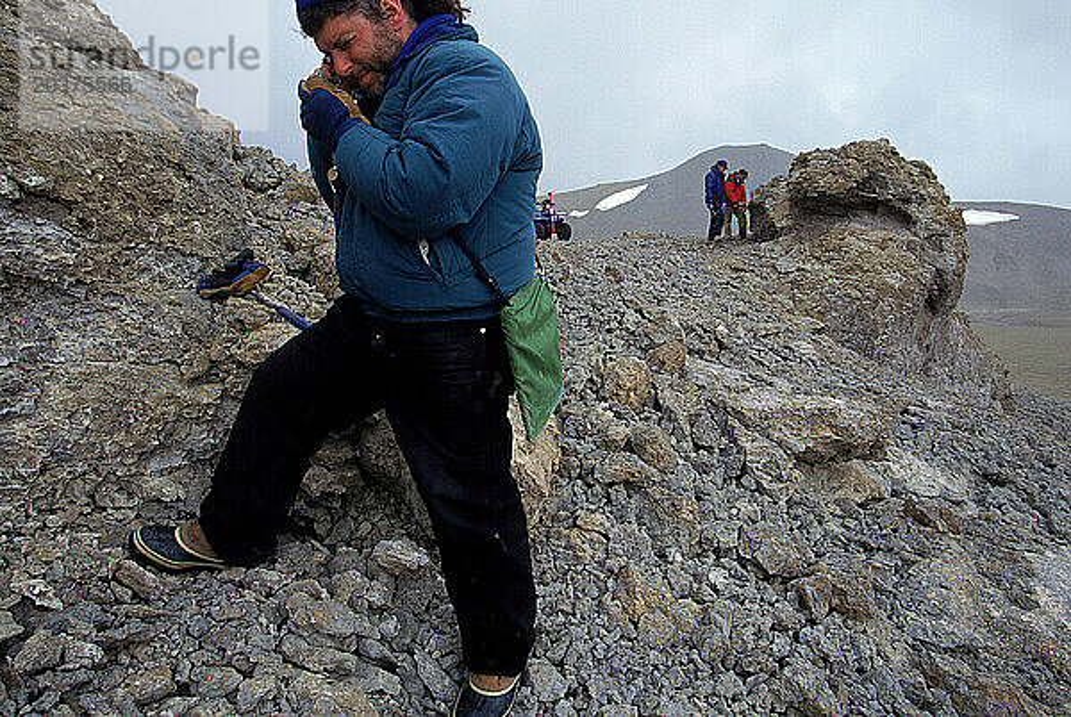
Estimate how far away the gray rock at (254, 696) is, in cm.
202.9
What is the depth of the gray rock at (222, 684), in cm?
203.9
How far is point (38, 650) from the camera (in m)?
1.91
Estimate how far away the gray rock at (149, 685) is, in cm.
195.0
